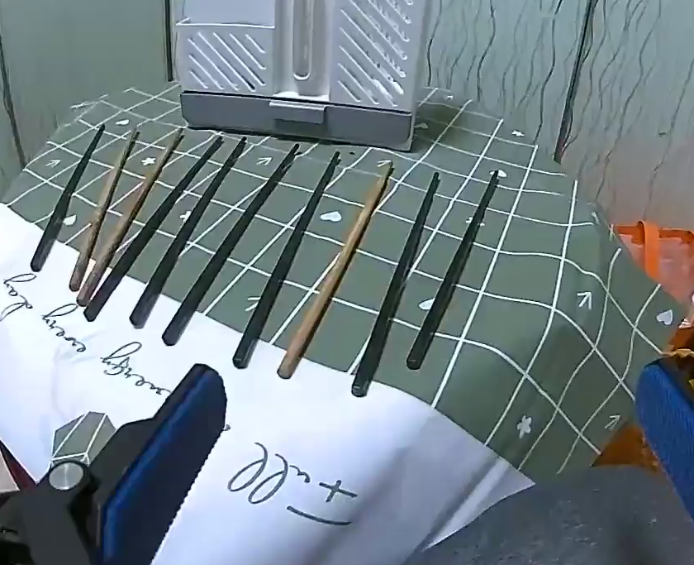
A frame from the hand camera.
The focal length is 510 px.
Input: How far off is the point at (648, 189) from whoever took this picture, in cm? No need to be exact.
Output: Roughly 76 cm.
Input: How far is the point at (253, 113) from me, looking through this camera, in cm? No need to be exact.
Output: Its depth is about 47 cm.
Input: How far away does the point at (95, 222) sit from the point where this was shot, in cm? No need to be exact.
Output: 36 cm or so.
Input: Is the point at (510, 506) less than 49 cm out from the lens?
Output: Yes.
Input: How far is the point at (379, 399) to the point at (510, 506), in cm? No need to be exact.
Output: About 9 cm, straight-line.
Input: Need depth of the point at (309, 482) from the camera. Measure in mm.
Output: Maybe 229 mm.
